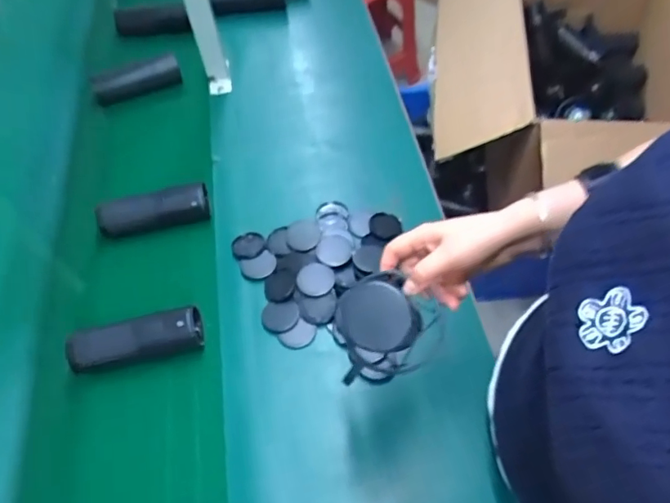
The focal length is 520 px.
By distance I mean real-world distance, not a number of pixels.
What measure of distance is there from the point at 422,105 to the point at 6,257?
4.296 feet

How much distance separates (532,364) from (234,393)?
0.367m

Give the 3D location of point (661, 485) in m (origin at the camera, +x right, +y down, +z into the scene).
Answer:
(0.139, 0.100, 0.222)

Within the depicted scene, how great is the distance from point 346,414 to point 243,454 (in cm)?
13.7

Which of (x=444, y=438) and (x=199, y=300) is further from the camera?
(x=199, y=300)

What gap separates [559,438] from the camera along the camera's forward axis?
0.940 feet

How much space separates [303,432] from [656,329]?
488 mm

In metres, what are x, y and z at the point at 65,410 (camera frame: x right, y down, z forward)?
(-0.332, 0.196, 0.641)

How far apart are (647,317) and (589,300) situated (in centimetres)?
3.5

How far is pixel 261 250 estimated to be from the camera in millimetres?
771

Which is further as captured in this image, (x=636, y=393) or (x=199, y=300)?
(x=199, y=300)

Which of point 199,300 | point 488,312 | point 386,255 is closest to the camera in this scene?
point 386,255

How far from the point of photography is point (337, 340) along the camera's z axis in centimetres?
68.3

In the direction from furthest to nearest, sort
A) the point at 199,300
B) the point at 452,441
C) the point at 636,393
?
the point at 199,300 → the point at 452,441 → the point at 636,393

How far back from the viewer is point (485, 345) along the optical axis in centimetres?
70.0

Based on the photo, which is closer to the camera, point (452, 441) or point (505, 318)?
point (452, 441)

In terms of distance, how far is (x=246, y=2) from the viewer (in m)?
1.165

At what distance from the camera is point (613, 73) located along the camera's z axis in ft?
4.543

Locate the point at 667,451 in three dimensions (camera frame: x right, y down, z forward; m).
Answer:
(0.144, 0.087, 0.225)

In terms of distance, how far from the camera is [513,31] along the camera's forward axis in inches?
53.29

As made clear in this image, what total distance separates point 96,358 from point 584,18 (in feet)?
4.763

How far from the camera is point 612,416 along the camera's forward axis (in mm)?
251

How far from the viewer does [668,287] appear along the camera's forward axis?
0.255 meters
